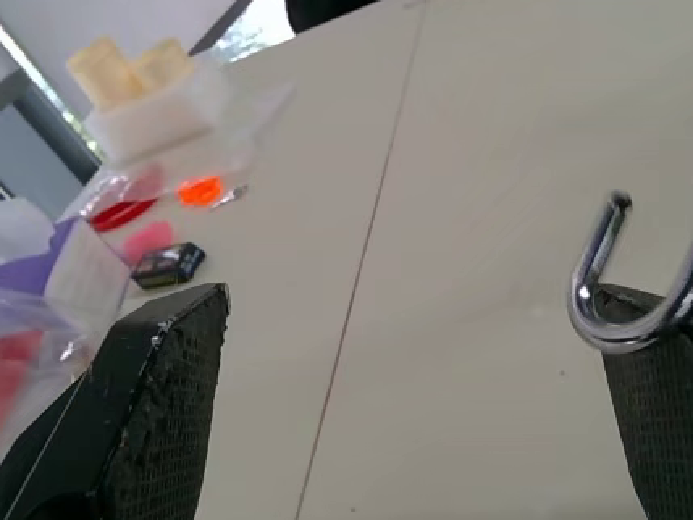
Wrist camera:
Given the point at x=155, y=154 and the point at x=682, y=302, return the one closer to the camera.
The point at x=682, y=302.

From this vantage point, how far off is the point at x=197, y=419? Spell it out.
Eight centimetres.

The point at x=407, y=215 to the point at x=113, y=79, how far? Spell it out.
Thirty-six centimetres.

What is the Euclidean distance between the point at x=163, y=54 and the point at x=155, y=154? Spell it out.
Nine centimetres.

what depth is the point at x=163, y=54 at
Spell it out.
Fifty-seven centimetres.

